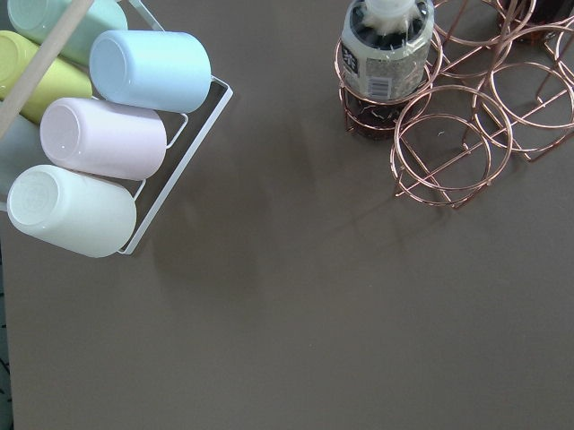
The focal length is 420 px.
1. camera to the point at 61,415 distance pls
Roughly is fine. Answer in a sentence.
The point at 61,415 has a depth from the camera of 18 inches.
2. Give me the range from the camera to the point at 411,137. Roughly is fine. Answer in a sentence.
The distance between the lens and the point at 411,137 is 18 inches.
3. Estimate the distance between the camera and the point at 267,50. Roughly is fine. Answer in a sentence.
Relative to the camera, the point at 267,50 sits at a depth of 19 inches.
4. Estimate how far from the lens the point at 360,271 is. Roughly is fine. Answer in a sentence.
From the lens, the point at 360,271 is about 17 inches away.
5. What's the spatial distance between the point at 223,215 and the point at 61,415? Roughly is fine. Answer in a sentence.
Going straight from the point at 223,215 to the point at 61,415 covers 11 inches.
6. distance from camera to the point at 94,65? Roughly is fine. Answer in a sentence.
The distance from the camera to the point at 94,65 is 14 inches.
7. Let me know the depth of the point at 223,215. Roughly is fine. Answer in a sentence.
The distance between the lens and the point at 223,215 is 18 inches.
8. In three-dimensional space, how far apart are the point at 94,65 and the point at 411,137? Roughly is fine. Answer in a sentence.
Measured in 3D, the distance from the point at 94,65 to the point at 411,137 is 12 inches.
